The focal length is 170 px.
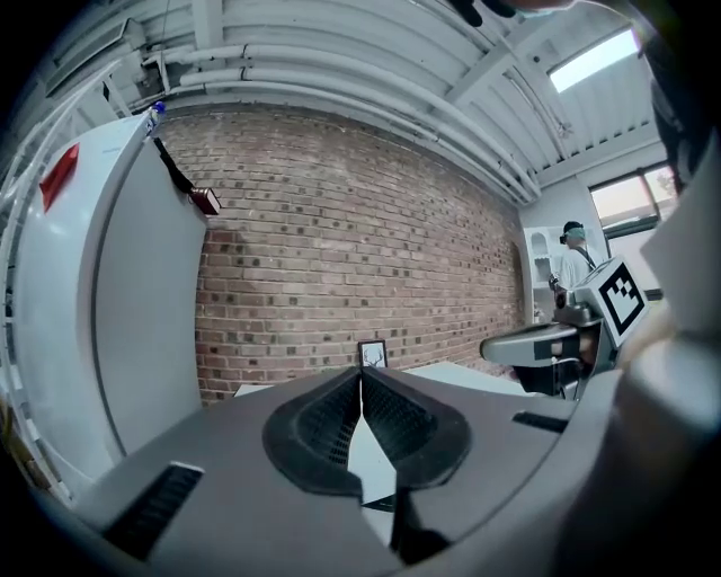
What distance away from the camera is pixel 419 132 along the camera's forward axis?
1106 millimetres

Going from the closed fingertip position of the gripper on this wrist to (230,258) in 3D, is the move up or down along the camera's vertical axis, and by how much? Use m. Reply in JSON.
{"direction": "up", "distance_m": 0.177}

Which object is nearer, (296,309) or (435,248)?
(296,309)

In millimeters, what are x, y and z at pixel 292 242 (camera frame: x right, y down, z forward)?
(-339, -209, 795)

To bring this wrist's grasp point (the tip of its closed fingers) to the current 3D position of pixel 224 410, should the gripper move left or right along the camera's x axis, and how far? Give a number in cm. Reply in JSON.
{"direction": "left", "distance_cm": 5.7}

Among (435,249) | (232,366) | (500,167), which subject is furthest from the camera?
(500,167)

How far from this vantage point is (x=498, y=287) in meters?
1.452

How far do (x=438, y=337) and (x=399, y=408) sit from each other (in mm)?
1177

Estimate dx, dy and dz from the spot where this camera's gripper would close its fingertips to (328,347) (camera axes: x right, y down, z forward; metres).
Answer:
(-0.169, 0.258, 0.698)

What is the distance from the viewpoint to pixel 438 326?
1.087 meters

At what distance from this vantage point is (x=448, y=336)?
111.7 cm

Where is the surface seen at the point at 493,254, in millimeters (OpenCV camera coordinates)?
(1371, -319, 1480)

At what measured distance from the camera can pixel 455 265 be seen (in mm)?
1211

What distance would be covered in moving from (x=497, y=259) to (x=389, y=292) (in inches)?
55.52

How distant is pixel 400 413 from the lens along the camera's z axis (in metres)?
0.064

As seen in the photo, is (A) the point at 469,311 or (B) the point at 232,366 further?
(A) the point at 469,311

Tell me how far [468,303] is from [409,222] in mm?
795

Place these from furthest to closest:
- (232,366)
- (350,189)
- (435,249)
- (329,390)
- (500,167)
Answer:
1. (500,167)
2. (435,249)
3. (350,189)
4. (232,366)
5. (329,390)

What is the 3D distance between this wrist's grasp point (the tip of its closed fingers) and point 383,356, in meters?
0.845

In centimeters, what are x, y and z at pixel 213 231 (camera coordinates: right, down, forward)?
(-71.5, -26.0, 65.3)

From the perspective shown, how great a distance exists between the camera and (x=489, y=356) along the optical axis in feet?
0.460

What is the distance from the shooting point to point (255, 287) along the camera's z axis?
712 millimetres

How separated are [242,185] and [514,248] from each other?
9.187 ft

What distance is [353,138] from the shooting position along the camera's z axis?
3.294 feet

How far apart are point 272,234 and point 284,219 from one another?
0.105 m

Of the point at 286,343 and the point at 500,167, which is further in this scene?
the point at 500,167

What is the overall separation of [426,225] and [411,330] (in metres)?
0.735
